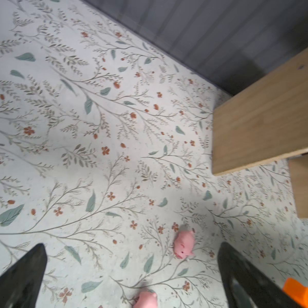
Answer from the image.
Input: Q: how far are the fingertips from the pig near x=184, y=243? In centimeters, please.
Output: I estimate 26.2 cm.
